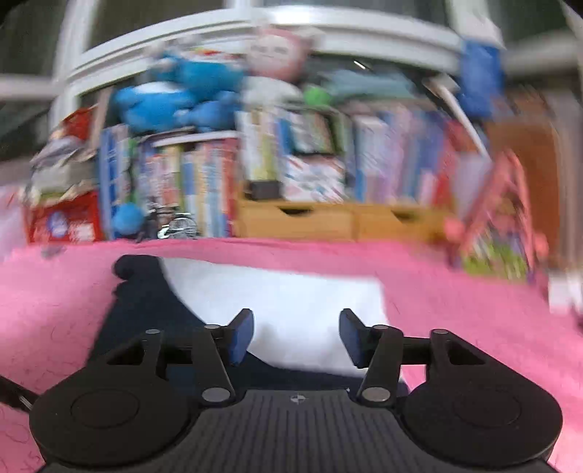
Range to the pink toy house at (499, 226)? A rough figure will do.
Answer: 39 centimeters.
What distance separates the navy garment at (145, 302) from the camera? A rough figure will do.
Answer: 23 centimeters.
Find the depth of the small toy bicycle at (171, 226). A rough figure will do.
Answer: 58 centimeters.
